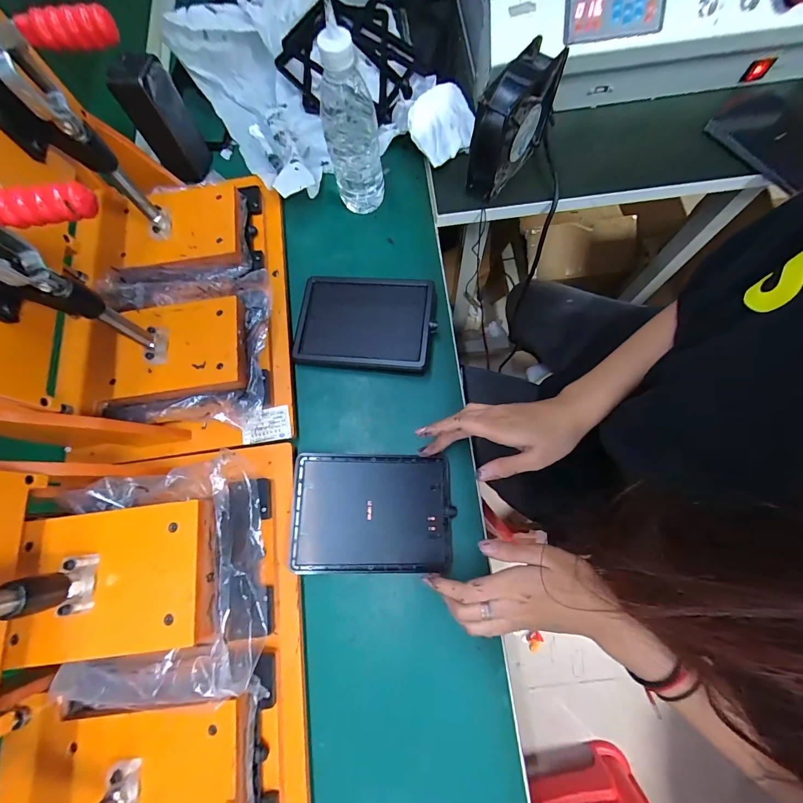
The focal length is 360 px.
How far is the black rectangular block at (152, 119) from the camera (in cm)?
47.6
